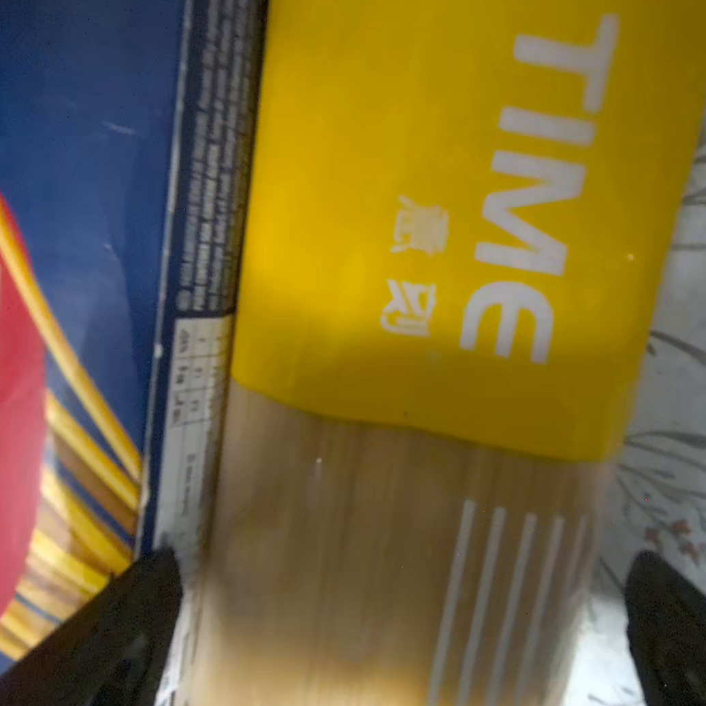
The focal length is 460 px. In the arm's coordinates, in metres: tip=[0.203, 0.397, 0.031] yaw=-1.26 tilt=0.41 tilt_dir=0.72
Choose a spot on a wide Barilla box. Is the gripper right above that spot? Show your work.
Wide Barilla box: at (51, 52)
Where the gripper would land: (397, 577)
Offset right in the picture ≈ -0.052 m
Offset up in the picture ≈ 0.091 m
Picture right, in the arm's axes = (cos(yaw), sin(yaw)) = (cos(-1.26), sin(-1.26)) = (0.306, -0.952)
Picture up, in the arm's axes = (-sin(yaw), cos(yaw)) = (0.952, 0.306)
Move = offset right × picture right + offset up × picture up = -0.052 × (0.306, -0.952) + 0.091 × (0.952, 0.306) = (0.071, 0.077) m
Goal = tip + move = (0.203, 0.397) + (0.071, 0.077) = (0.274, 0.474) m
Length of the move = √(0.071² + 0.077²) = 0.105 m
Lined up (within 0.02 m)? 0.105 ≥ 0.02, so no
